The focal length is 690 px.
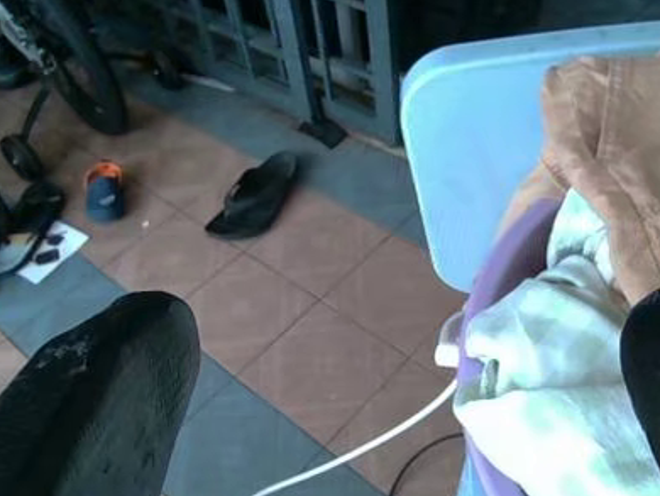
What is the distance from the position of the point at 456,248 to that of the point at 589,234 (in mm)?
190

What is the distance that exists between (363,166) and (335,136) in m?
0.091

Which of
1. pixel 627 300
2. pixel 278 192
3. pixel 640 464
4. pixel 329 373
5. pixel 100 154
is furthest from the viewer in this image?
pixel 100 154

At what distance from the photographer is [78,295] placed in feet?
3.817

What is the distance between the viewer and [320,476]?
0.910 metres

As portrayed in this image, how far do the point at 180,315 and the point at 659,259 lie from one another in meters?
0.199

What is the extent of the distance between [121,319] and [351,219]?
109.5 cm

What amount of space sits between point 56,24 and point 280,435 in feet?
2.675

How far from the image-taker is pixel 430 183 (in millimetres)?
455

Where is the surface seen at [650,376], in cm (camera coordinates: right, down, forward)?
(4.4, 1.8, 8.9)

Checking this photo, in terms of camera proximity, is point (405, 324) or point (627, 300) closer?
point (627, 300)

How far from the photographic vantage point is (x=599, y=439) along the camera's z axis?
222mm

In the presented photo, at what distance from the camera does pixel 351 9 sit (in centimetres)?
116.7

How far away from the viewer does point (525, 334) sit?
26.8 centimetres

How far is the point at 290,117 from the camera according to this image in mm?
1377

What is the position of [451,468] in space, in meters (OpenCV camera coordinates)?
(0.163, 0.296, 0.890)

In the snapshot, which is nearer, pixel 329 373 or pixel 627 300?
pixel 627 300

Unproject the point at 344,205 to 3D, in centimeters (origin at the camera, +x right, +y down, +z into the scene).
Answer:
(2.7, -7.2, 119.8)

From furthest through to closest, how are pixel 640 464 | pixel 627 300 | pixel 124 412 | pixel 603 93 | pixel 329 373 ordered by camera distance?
pixel 329 373
pixel 603 93
pixel 627 300
pixel 640 464
pixel 124 412

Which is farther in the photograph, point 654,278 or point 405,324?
point 405,324

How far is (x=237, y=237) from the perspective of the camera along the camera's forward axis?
1.186 meters

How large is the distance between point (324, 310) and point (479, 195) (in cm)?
63.6

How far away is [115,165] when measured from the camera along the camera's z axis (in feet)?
4.272
